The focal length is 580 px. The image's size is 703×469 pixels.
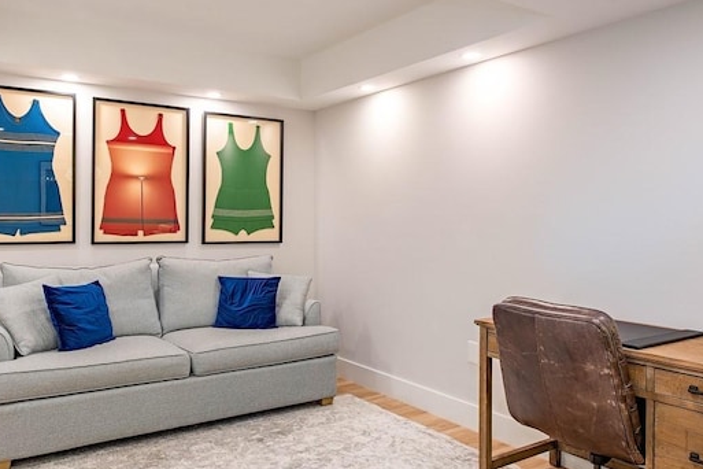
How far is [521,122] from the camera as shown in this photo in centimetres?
338

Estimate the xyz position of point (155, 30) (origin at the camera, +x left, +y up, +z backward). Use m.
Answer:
(1.37, 1.42, -4.00)

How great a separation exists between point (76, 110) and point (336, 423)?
9.15 feet

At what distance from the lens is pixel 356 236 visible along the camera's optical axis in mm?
4699

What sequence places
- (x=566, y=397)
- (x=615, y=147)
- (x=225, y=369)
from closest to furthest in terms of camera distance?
(x=566, y=397), (x=615, y=147), (x=225, y=369)

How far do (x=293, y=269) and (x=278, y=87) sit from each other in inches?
61.9

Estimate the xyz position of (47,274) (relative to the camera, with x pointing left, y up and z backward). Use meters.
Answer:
(1.93, -0.26, -3.64)

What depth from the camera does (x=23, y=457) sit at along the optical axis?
9.74 feet

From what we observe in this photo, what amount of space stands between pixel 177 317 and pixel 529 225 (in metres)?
2.44

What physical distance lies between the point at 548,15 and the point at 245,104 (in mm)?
2708

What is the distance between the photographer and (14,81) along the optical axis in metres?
3.80

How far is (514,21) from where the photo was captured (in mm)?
3001

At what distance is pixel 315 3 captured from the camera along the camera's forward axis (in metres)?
3.47

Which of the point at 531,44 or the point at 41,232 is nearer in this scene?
the point at 531,44

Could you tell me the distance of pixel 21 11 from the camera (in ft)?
11.7

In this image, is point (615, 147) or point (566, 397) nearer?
point (566, 397)

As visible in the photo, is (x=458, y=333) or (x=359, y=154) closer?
(x=458, y=333)

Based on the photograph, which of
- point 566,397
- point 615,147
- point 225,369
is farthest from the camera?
point 225,369

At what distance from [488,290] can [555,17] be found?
160 cm

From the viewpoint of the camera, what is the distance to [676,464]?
2144 millimetres

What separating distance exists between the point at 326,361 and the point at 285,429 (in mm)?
595

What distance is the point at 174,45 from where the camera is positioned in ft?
13.4

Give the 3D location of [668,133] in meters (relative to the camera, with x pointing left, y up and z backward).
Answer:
(-1.47, 0.47, -2.73)
